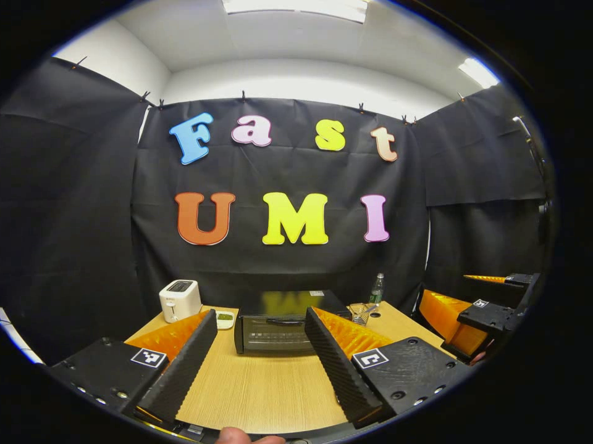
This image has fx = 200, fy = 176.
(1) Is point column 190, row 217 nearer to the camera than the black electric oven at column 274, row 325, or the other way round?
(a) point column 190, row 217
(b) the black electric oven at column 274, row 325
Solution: (b) the black electric oven at column 274, row 325
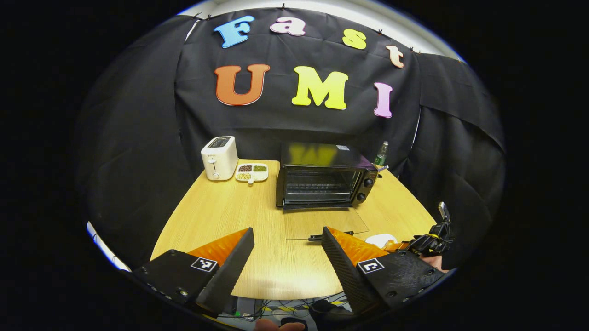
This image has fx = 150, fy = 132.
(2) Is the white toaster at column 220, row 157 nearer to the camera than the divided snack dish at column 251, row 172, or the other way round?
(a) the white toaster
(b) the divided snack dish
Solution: (a) the white toaster
